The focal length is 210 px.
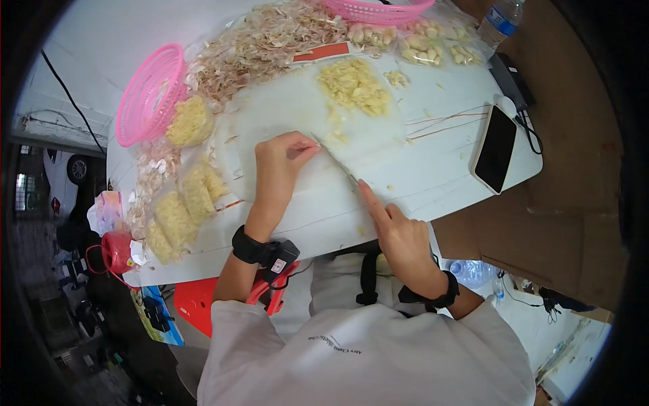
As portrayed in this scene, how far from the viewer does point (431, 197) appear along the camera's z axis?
0.293m

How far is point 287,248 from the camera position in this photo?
0.285 metres

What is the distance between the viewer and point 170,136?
0.296 metres

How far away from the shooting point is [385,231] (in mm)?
237

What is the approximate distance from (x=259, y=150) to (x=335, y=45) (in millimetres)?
248

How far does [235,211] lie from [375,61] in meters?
0.366

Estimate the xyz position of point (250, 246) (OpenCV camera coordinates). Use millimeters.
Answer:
(-95, 60, 273)

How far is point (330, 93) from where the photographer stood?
30.6 cm

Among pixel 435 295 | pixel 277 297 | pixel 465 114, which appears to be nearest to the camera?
pixel 435 295

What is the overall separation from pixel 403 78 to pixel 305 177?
0.815 ft

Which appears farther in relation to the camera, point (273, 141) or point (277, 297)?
point (277, 297)

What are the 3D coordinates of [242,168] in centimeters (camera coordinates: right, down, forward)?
(-12.8, -5.8, 32.8)

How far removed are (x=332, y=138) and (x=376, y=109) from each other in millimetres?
86

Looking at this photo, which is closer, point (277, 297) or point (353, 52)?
point (353, 52)

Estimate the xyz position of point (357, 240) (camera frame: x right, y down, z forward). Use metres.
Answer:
(0.057, 0.056, 0.308)

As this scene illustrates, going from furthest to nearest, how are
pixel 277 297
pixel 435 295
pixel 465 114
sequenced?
pixel 277 297 > pixel 465 114 > pixel 435 295

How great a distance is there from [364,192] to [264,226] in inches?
5.45

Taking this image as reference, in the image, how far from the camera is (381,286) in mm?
350

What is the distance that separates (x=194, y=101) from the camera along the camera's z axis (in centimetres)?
29.1

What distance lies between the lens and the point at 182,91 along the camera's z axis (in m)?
0.314

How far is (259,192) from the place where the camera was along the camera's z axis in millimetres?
263

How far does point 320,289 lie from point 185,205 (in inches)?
12.65
